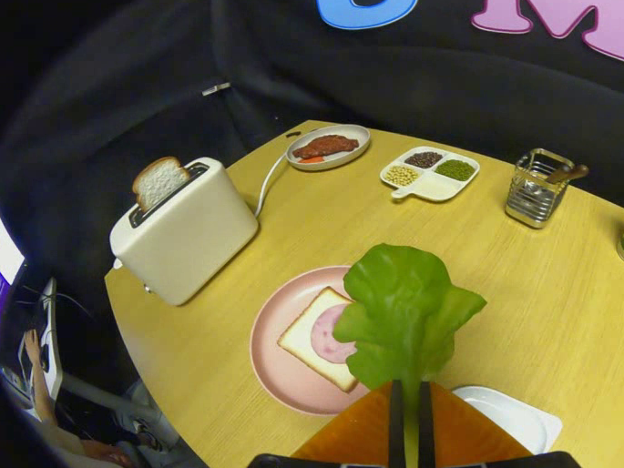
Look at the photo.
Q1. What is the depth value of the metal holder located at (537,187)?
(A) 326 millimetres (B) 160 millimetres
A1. (A)

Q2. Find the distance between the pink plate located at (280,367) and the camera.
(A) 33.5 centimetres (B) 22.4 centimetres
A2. (A)

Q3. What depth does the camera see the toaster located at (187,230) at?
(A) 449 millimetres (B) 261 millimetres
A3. (A)

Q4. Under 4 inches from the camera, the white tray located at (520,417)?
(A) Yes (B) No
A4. (B)

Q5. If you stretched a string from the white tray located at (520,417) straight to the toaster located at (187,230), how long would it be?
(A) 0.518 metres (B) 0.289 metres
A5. (A)

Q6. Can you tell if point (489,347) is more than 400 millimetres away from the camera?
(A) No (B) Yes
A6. (A)

